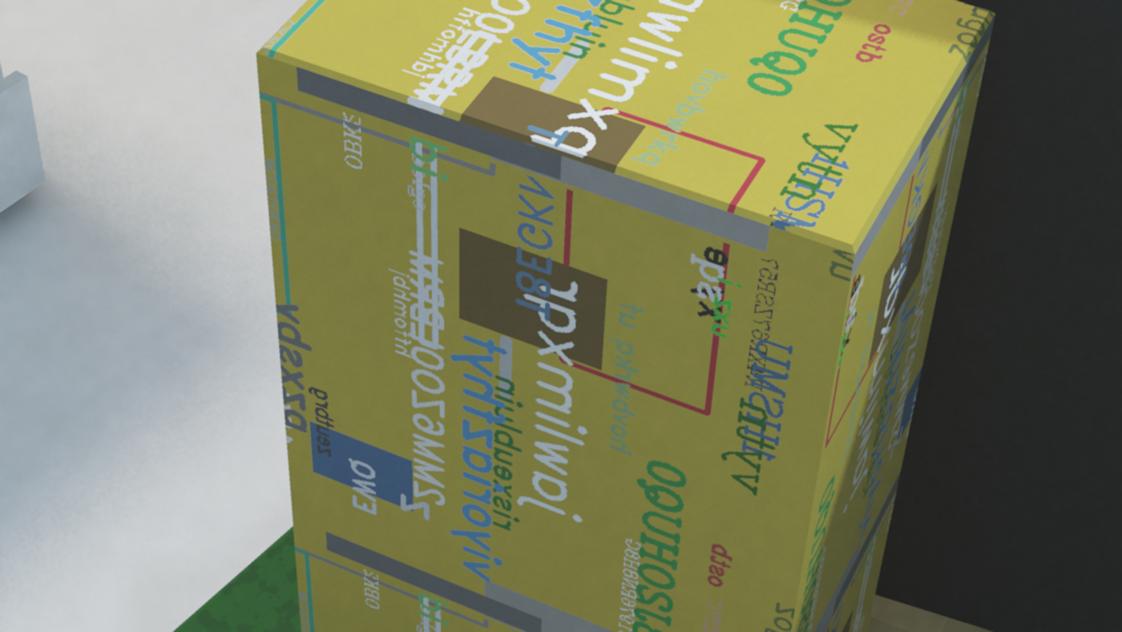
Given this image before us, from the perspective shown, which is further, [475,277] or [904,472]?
[904,472]

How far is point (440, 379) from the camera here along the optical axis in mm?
352

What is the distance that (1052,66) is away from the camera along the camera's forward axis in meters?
0.363

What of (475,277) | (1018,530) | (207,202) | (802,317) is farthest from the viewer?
(207,202)

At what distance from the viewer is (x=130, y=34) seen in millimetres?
1887

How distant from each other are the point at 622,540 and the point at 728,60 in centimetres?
8.2

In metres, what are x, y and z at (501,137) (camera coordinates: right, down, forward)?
(-0.008, -0.025, 0.312)

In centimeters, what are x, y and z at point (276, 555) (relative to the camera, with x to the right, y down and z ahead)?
(-6.0, 5.0, 46.6)

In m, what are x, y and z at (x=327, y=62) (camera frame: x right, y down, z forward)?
(-0.034, -0.037, 0.321)

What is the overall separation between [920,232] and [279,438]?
1.249 metres

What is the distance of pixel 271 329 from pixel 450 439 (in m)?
1.291

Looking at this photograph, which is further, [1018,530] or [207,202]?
[207,202]

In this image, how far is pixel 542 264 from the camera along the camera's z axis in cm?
32.5

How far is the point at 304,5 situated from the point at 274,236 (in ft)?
0.126

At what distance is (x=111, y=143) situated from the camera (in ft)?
5.851

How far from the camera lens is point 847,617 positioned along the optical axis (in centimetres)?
40.8

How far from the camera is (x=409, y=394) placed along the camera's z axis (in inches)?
14.10

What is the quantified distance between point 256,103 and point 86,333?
0.950 ft

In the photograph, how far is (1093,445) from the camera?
0.414 m

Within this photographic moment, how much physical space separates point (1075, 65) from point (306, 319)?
13.1 centimetres

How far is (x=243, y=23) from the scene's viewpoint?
1.903 metres

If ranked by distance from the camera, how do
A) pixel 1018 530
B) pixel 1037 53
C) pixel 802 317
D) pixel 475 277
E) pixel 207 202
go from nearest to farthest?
pixel 802 317
pixel 475 277
pixel 1037 53
pixel 1018 530
pixel 207 202

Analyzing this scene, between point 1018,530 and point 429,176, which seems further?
point 1018,530
